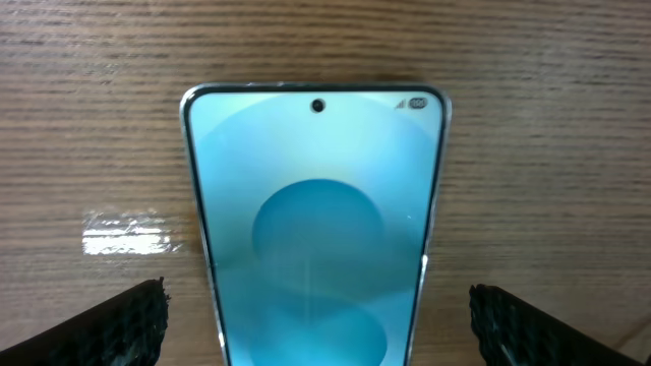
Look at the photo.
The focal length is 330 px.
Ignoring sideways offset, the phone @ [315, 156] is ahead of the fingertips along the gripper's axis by 0.7 in.
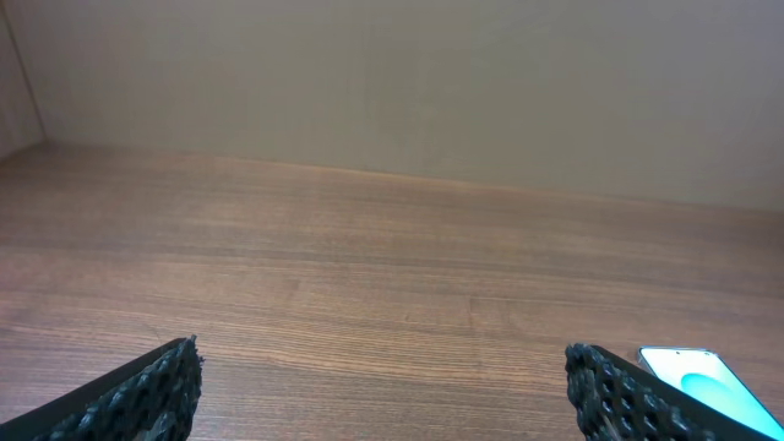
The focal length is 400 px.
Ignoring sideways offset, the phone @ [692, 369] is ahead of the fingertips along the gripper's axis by 6.6 in.
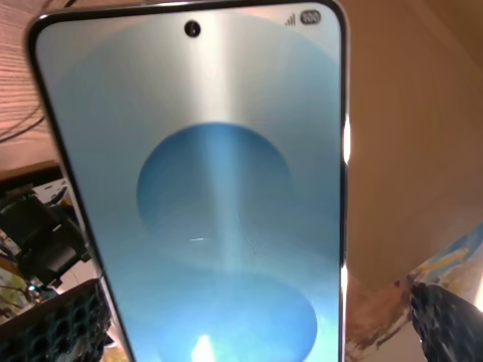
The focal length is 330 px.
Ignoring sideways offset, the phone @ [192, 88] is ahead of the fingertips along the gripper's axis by 0.3 in.
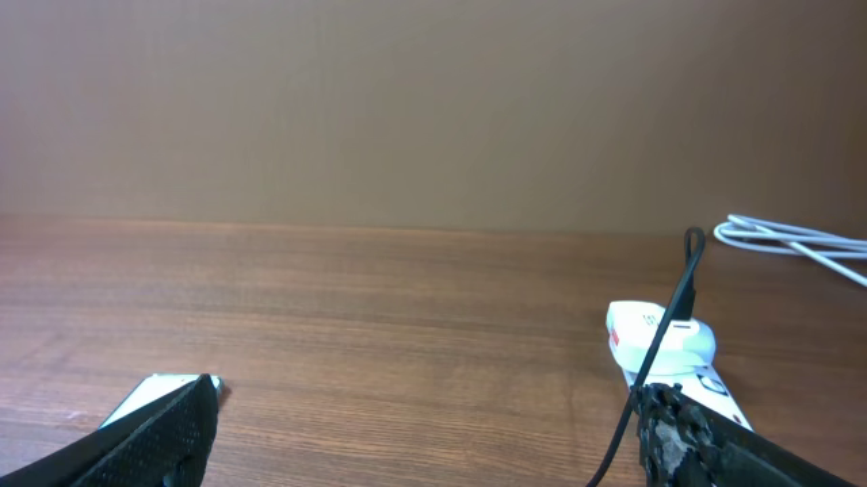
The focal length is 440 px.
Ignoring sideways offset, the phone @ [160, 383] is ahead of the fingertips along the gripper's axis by 7.9 in.
